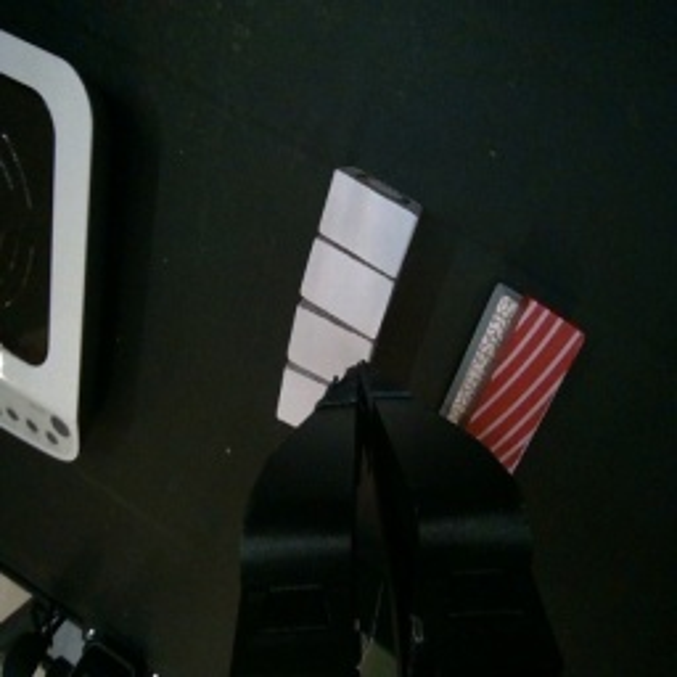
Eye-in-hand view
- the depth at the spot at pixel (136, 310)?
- 27 cm.
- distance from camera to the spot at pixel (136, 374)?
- 28 cm.
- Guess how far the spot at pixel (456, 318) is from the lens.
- 21 cm.
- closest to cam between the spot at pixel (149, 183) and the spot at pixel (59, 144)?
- The spot at pixel (59, 144).
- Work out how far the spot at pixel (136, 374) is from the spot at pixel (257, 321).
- 10 cm.
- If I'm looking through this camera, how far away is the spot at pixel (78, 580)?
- 34 cm.
